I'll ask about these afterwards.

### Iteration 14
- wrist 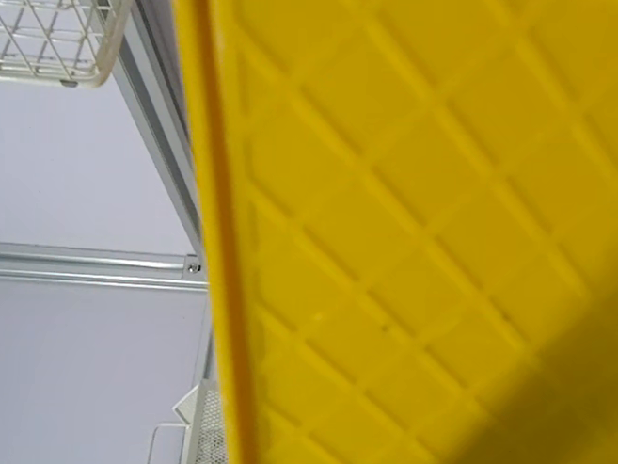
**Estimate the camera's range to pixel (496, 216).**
6.6 cm.

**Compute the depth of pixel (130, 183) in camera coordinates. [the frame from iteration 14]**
67.0 cm.

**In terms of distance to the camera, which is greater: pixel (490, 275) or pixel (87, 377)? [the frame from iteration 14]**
Pixel (87, 377).


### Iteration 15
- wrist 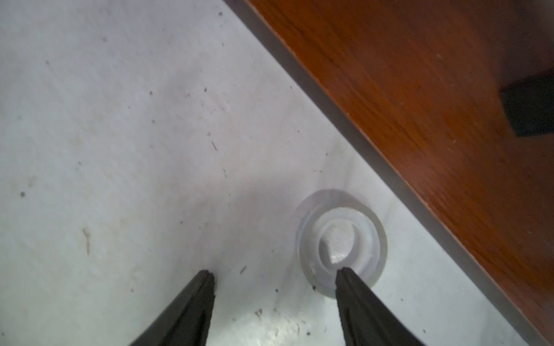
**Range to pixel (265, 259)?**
10.2 cm.

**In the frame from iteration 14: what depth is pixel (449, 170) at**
6.5 cm.

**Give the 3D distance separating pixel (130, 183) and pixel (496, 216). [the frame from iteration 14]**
63.1 cm.

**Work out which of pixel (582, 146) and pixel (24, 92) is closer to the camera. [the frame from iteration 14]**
Pixel (582, 146).

